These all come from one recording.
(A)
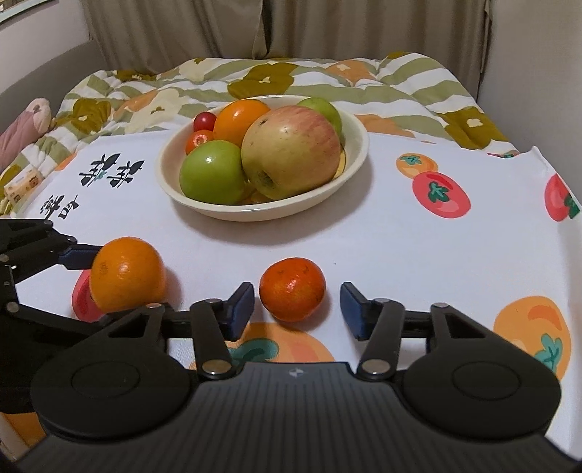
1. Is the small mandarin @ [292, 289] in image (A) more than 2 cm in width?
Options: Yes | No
Yes
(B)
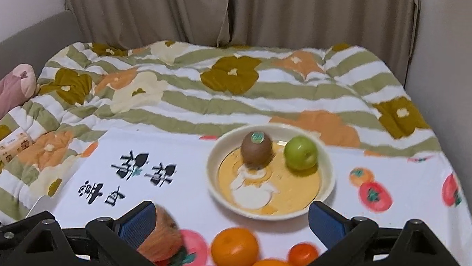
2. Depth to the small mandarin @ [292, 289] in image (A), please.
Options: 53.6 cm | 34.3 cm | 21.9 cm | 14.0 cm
14.0 cm
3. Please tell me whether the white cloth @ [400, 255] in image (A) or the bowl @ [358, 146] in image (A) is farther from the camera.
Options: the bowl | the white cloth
the bowl
